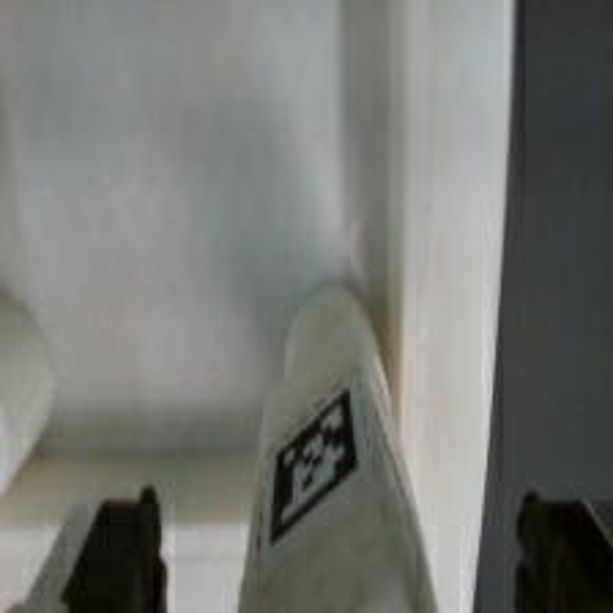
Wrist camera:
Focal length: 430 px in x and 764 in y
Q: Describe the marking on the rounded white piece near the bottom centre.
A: black-and-white, pixelated square tag
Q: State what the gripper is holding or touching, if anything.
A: The gripper doesn't appear to be holding anything, as its jaws are wide apart.
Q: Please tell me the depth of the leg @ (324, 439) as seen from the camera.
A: around 9.6 centimeters
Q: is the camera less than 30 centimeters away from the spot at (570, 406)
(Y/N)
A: Y
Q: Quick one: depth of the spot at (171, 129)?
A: around 13.7 centimeters
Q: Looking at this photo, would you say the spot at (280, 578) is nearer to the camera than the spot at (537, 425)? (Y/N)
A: Y
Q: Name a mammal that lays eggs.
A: The platypus is a mammal that lays eggs.
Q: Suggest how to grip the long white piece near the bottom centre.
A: squeeze its opposite sides evenly
